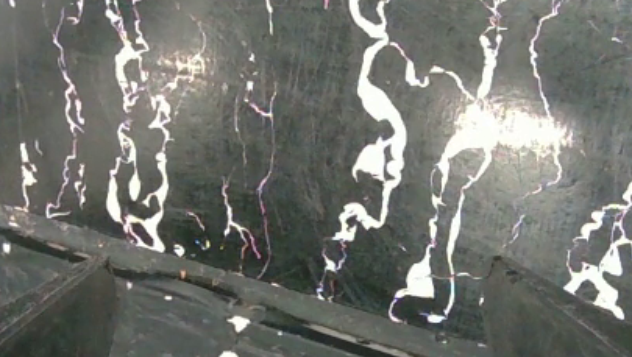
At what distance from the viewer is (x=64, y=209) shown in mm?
399

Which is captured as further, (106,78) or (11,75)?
(11,75)

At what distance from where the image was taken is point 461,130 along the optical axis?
293 millimetres

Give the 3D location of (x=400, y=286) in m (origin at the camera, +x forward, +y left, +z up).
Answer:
(0.327, -0.040, -0.052)

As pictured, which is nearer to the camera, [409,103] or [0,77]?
[409,103]

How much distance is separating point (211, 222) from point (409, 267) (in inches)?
4.28

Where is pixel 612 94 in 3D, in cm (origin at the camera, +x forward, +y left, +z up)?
(26.5, -11.6, 3.3)

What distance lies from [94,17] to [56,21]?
1.01 inches

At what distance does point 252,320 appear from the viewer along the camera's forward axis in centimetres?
37.2

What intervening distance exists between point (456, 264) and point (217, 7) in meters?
0.164

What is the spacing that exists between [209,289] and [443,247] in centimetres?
13.8

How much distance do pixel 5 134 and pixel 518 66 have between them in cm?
29.6

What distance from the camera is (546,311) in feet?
0.356

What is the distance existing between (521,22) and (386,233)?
113 mm

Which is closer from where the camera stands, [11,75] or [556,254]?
[556,254]

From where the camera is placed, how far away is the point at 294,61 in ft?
1.030

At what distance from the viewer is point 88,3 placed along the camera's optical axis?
0.350 metres

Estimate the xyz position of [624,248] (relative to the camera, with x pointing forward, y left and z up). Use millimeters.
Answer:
(280, -128, -29)

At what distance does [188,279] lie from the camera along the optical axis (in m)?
0.381

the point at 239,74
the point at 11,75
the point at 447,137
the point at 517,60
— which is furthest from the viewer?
the point at 11,75

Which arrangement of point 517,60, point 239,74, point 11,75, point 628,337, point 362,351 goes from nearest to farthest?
point 628,337 → point 517,60 → point 239,74 → point 362,351 → point 11,75

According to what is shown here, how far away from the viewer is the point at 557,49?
268 millimetres

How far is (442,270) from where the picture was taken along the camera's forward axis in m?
0.315
